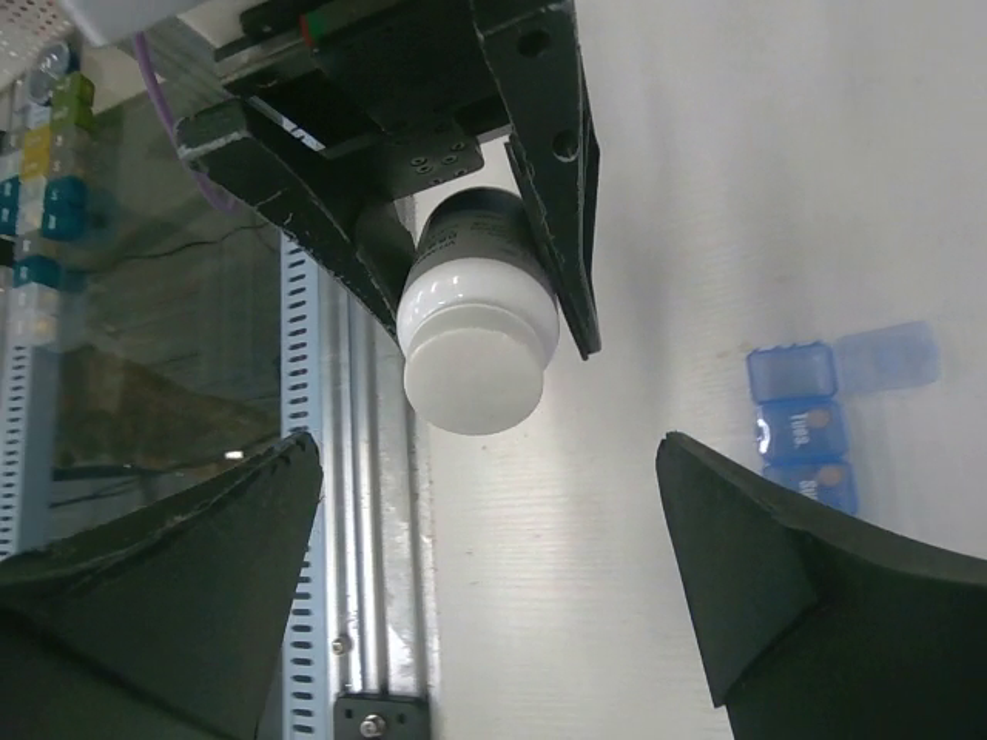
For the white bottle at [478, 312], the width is 0.047 metres.
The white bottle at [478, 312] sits 0.163 metres from the camera.
